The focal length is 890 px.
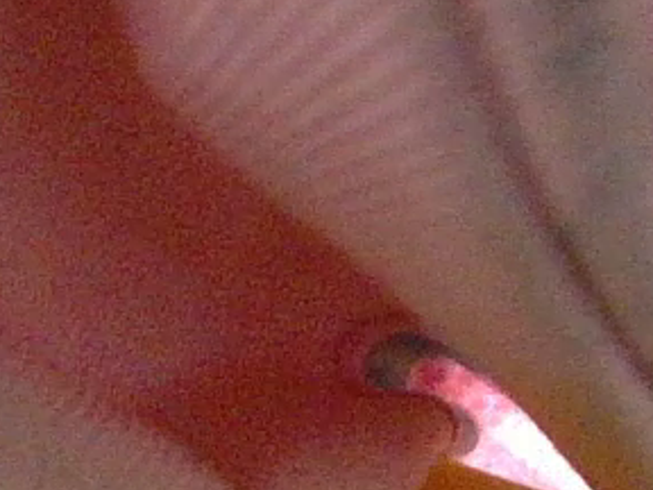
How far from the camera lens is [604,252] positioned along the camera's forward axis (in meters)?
0.076

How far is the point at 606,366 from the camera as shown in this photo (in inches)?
3.08

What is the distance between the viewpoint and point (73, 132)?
0.074 meters

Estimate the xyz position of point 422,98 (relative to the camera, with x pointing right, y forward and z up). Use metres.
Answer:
(0.007, 0.069, 0.011)

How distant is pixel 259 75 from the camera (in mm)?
72

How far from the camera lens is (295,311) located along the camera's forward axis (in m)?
0.081

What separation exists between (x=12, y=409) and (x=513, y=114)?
0.043m

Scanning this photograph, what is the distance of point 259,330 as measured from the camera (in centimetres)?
8.0

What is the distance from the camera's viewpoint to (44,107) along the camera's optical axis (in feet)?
0.238

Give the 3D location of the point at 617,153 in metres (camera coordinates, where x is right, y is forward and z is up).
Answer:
(0.023, 0.074, 0.008)

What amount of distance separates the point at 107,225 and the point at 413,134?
2.7cm

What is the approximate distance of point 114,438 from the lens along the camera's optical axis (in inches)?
2.50

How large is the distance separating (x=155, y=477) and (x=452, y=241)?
0.030 meters

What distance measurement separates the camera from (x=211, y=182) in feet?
0.256

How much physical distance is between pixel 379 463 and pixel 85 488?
29 mm

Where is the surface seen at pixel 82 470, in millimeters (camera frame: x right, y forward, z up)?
(-17, 62, -16)

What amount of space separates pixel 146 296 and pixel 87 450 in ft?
0.054
